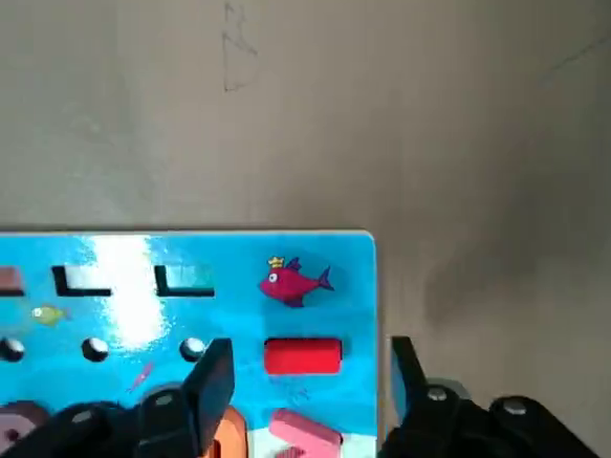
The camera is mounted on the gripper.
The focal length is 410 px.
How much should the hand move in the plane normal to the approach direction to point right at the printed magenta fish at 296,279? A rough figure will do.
The alignment correction needed for the printed magenta fish at 296,279 in the gripper frame is 1 cm to the left and 2 cm up.
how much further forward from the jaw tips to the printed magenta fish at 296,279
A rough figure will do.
The gripper's remaining advance to be level with the printed magenta fish at 296,279 is 2 cm.
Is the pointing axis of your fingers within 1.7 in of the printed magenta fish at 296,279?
yep
